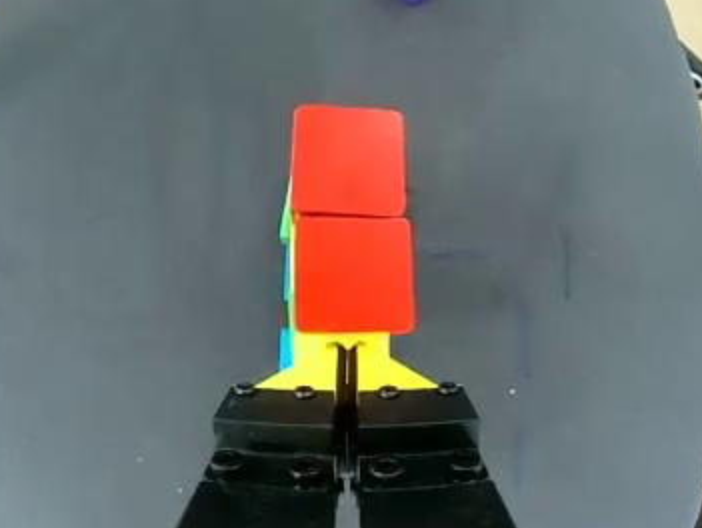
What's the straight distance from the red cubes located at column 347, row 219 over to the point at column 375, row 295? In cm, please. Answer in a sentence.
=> The segment joining the red cubes located at column 347, row 219 and the point at column 375, row 295 has a length of 2.1 centimetres.
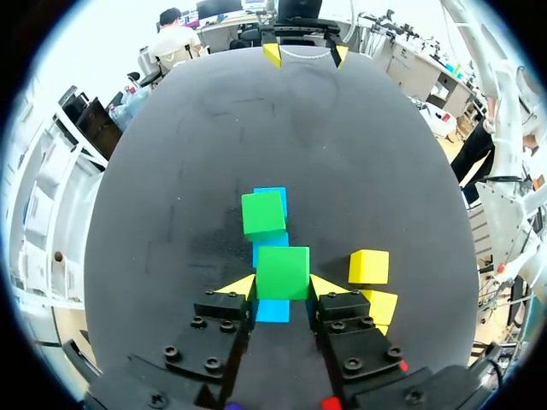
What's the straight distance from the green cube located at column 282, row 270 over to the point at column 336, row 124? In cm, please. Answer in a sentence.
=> The segment joining the green cube located at column 282, row 270 and the point at column 336, row 124 has a length of 23.9 centimetres.
